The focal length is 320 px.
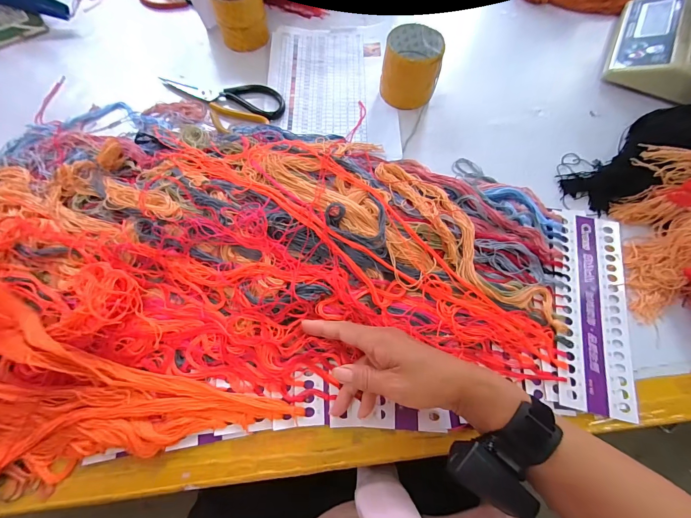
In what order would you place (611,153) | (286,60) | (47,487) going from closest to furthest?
(47,487), (611,153), (286,60)

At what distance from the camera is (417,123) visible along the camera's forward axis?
1.655ft

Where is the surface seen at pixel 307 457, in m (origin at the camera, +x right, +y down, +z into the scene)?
(-0.039, 0.200, 0.327)

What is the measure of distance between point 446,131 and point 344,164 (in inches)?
7.42

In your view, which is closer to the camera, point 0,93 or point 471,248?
point 471,248

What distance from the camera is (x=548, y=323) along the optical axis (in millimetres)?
366

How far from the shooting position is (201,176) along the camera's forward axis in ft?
1.397

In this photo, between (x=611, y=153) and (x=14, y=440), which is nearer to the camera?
(x=14, y=440)

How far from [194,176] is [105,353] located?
0.232 meters

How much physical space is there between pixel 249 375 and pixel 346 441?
12.4 centimetres

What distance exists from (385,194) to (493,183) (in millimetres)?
155

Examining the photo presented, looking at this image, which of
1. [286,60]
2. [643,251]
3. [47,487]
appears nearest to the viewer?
[47,487]

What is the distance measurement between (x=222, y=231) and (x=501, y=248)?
13.28 inches

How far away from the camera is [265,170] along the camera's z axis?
421 mm

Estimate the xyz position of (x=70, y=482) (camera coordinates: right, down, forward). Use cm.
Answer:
(-27.2, 22.1, 32.1)

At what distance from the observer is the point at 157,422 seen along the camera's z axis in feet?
1.102

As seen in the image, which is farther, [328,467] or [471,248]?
[471,248]

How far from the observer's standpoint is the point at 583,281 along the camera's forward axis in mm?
398

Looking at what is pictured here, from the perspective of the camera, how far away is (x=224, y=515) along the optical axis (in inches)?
16.26

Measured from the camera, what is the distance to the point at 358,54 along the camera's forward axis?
1.859 ft

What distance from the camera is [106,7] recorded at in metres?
0.623

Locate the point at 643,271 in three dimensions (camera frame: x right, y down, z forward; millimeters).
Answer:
(369, 16, 401)

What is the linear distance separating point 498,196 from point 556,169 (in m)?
0.114
